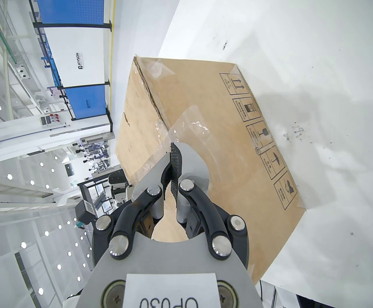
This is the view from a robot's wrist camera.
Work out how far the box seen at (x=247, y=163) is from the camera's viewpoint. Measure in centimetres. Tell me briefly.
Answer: The depth of the box seen at (x=247, y=163) is 15.4 cm.
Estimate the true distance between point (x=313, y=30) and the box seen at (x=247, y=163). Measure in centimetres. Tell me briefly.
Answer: Straight-line distance, point (x=313, y=30) to the box seen at (x=247, y=163): 15.6 cm.
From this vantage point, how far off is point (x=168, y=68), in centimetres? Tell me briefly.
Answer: Point (x=168, y=68) appears at a camera distance of 13.9 cm.
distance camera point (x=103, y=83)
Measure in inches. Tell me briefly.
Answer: The distance from the camera to point (x=103, y=83) is 130.5 in.
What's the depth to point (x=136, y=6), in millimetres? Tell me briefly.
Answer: Looking through the camera, point (x=136, y=6) is about 1462 mm away.
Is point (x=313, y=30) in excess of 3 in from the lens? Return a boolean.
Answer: true
